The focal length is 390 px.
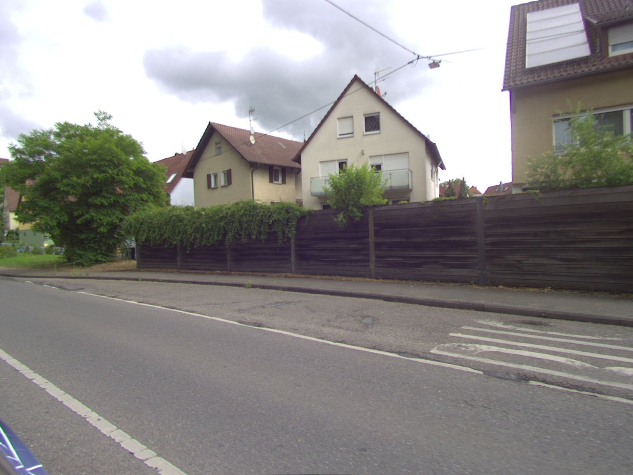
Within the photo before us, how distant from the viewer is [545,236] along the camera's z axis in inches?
329

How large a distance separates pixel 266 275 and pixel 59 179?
11.1m

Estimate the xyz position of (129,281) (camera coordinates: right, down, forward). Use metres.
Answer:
(-6.80, 1.56, 14.34)

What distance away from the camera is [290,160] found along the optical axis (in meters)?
26.6

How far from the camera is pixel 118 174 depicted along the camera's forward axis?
1784cm

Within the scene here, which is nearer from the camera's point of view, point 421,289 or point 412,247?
point 421,289

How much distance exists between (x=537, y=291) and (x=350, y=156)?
18.3 meters

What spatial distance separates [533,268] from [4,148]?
22.5 metres

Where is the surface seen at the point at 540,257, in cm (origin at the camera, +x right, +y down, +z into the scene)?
(477, 42, 843)

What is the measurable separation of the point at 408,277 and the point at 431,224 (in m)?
1.52

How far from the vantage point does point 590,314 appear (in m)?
6.23

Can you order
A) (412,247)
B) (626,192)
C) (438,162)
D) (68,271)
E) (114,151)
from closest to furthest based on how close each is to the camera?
(626,192), (412,247), (114,151), (68,271), (438,162)

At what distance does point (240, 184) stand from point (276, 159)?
12.0 feet

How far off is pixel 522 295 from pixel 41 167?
67.3 feet

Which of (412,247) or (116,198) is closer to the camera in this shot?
(412,247)

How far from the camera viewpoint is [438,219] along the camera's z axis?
32.3ft

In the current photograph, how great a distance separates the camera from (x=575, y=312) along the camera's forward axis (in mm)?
6332

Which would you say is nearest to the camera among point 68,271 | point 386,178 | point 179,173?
point 386,178

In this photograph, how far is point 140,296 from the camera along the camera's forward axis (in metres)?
10.9

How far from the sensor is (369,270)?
1121 centimetres

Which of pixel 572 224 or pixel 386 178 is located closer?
pixel 572 224

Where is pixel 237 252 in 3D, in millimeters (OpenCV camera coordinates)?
(-2904, 528, 14448)

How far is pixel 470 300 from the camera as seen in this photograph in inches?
298
